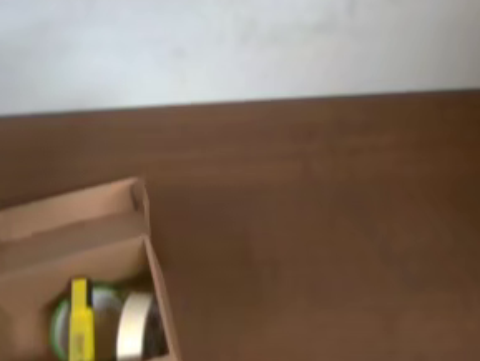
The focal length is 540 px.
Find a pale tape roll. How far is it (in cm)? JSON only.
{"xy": [142, 341], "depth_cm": 53.3}
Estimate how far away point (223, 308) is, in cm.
63.6
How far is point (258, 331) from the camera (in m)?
0.618
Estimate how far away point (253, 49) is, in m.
0.751
